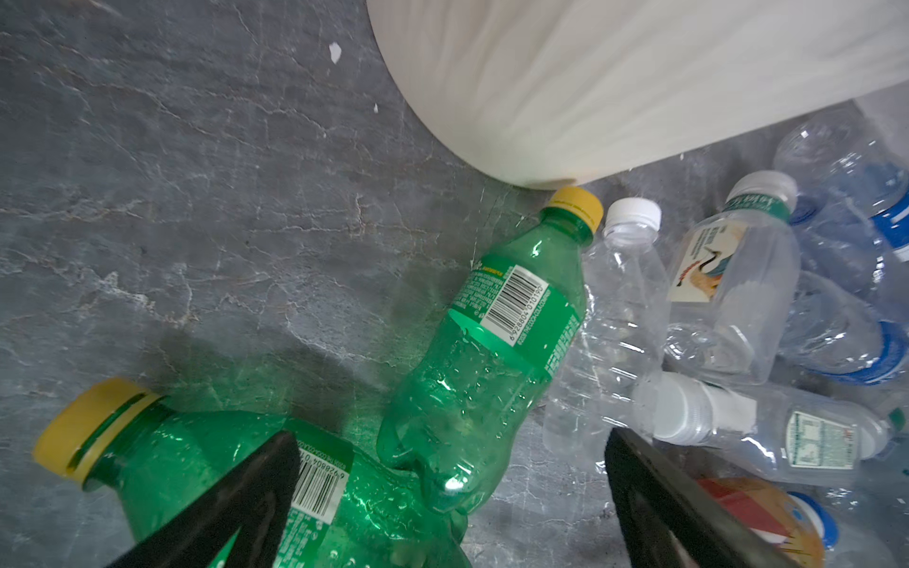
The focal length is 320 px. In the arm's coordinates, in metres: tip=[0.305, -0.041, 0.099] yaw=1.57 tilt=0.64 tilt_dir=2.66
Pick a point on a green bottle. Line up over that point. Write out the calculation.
Green bottle: at (462, 403)
Spot straight below the gripper: (417, 405)
Error right in the image ≈ 0.018 m
Error up in the image ≈ 0.002 m
Image right, in the arm's axes = (cos(yaw), sin(yaw)) = (cos(1.57), sin(1.57)) = (0.001, 1.000)
Image up, in the arm's axes = (-sin(yaw), cos(yaw)) = (-1.000, 0.001)
Move = error right * image right + error up * image up = 0.018 * (0.001, 1.000) + 0.002 * (-1.000, 0.001) = (-0.002, 0.018) m
Goal = tip + move = (0.305, -0.041) + (-0.002, 0.018) = (0.303, -0.023) m
Distance to move = sqrt((-0.002)^2 + 0.018^2) = 0.018 m
Already lined up (within 0.02 m)? 0.018 < 0.02, so yes
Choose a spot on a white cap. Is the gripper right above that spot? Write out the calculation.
White cap: at (768, 182)
Spot straight below the gripper: (417, 405)
Error right in the image ≈ 0.271 m
Error up in the image ≈ 0.125 m
Image right, in the arm's axes = (cos(yaw), sin(yaw)) = (cos(1.57), sin(1.57)) = (0.001, 1.000)
Image up, in the arm's axes = (-sin(yaw), cos(yaw)) = (-1.000, 0.001)
Move = error right * image right + error up * image up = 0.271 * (0.001, 1.000) + 0.125 * (-1.000, 0.001) = (-0.125, 0.271) m
Goal = tip + move = (0.305, -0.041) + (-0.125, 0.271) = (0.180, 0.230) m
Distance to move = sqrt((-0.125)^2 + 0.271^2) = 0.298 m
Lined up (within 0.02 m)? 0.298 >= 0.02, so no
